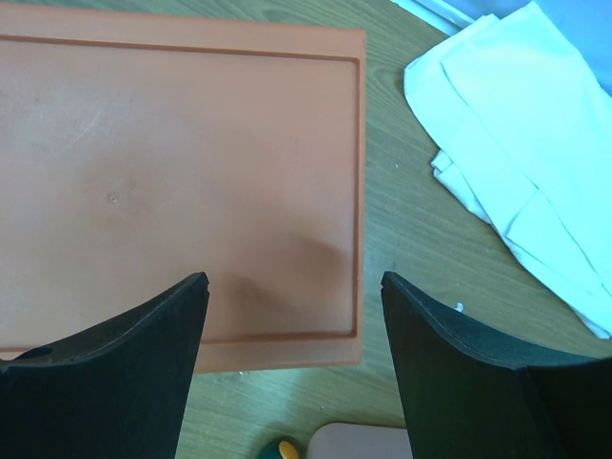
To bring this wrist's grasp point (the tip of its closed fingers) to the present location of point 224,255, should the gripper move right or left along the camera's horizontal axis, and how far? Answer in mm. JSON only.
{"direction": "left", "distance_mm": 33}

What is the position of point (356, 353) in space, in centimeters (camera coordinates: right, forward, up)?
(2.3, 18.3, -6.0)

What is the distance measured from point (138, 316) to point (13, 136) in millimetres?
119

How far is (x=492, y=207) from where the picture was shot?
0.333 metres

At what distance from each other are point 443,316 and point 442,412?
2.3cm

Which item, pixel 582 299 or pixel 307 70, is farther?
pixel 582 299

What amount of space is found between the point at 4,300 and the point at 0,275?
0.036 feet

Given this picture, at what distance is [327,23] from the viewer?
319mm

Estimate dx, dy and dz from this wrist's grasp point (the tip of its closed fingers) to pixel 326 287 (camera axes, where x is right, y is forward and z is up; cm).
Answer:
(1.5, 3.3, -0.7)

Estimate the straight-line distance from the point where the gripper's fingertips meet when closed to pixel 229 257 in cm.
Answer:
4.1

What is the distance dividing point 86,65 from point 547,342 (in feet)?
1.411

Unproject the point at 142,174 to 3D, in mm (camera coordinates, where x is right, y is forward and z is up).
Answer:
(-75, 167, 26)

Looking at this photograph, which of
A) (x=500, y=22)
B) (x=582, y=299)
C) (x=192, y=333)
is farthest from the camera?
(x=582, y=299)

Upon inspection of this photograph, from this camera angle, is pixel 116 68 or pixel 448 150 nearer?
pixel 116 68

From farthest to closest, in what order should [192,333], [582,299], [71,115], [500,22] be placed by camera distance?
1. [582,299]
2. [500,22]
3. [71,115]
4. [192,333]

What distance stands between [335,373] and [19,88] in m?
0.298

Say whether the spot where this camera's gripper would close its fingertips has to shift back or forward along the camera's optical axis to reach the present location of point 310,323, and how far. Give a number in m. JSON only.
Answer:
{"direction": "forward", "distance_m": 0.032}

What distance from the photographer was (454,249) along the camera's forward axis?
0.346 meters

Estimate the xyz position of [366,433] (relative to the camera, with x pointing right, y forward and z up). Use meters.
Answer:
(0.052, 0.331, -0.179)

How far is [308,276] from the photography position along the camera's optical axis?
0.180 metres

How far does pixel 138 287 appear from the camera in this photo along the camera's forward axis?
0.170 meters

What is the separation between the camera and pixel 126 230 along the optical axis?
0.551 ft

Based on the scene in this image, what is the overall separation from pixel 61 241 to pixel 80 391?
4.79 inches

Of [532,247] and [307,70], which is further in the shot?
[532,247]

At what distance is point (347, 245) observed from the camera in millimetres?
183

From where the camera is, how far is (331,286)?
7.18 inches

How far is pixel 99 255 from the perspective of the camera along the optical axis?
167 millimetres
